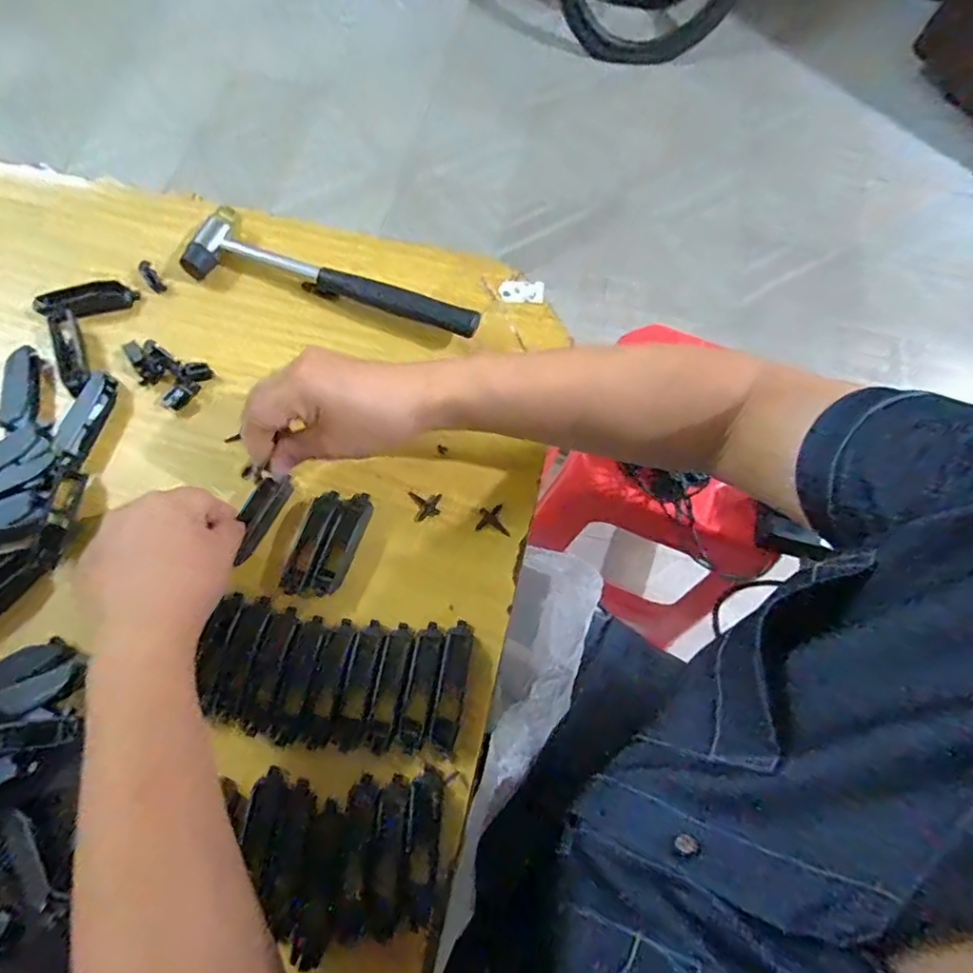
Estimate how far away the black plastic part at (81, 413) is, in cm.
41.3
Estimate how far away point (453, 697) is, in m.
0.35
